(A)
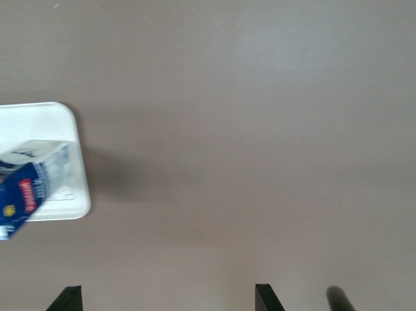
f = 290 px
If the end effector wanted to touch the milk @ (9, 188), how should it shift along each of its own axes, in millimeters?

208 left, 29 up, 203 forward

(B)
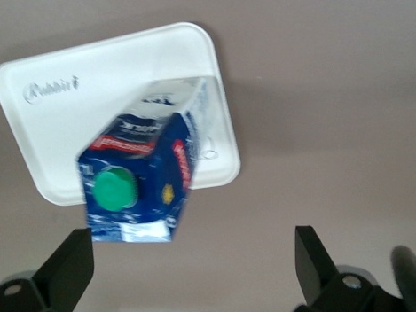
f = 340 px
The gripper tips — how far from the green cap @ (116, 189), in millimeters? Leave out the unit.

107

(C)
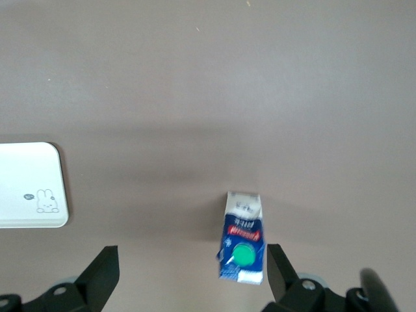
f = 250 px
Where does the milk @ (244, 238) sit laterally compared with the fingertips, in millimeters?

72 right

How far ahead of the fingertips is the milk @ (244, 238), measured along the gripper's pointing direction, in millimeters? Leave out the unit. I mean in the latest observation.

243

